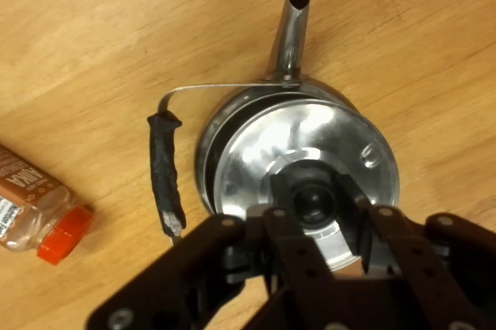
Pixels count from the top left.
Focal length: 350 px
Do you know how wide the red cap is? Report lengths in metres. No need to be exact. Roughly 0.02 m.
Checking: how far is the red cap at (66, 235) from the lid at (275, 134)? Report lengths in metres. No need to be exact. Roughly 0.16 m.
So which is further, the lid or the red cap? The red cap.
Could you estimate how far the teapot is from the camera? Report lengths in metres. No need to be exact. Roughly 0.19 m.
